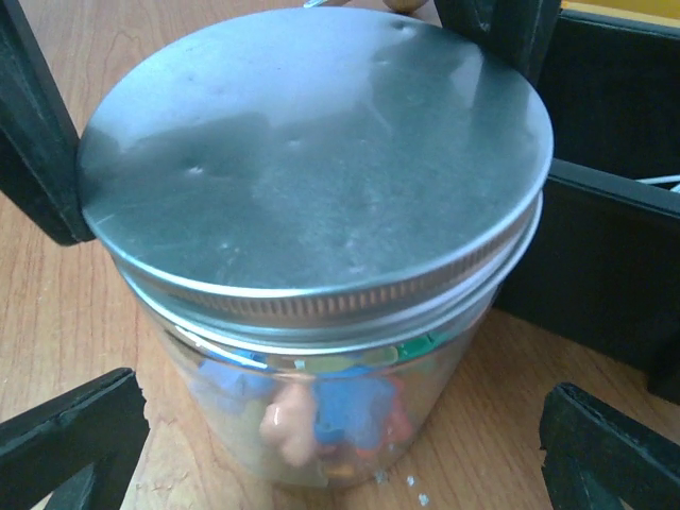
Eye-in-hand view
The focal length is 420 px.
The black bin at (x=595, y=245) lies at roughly 12.2 cm from the camera.
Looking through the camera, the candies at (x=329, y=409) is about 8.2 cm away.
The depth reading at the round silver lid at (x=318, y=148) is 6.8 cm.
